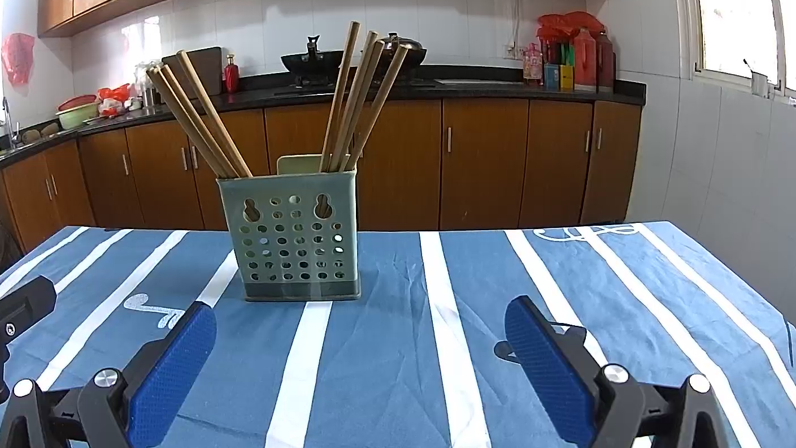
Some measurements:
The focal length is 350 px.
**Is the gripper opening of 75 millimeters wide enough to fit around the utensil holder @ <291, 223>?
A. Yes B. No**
B.

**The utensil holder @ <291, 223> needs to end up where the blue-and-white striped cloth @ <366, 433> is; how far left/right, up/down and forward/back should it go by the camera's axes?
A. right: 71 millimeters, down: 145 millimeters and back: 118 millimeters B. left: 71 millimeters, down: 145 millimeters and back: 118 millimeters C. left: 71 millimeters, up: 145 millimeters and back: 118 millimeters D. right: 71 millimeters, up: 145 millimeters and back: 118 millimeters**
A.

